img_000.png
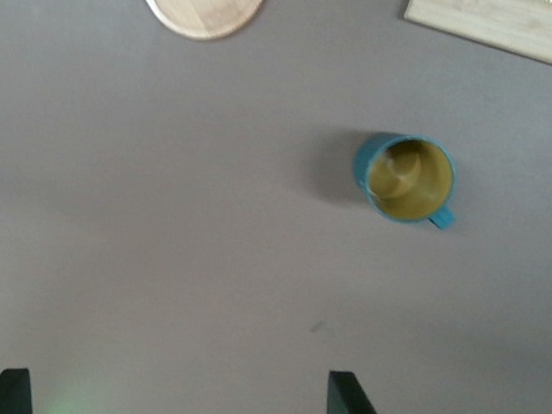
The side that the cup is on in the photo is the right.
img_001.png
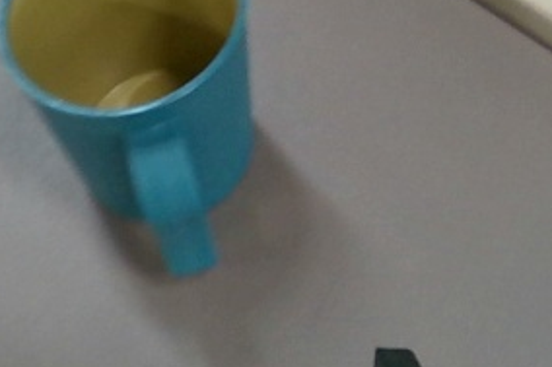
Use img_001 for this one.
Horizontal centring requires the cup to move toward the right.
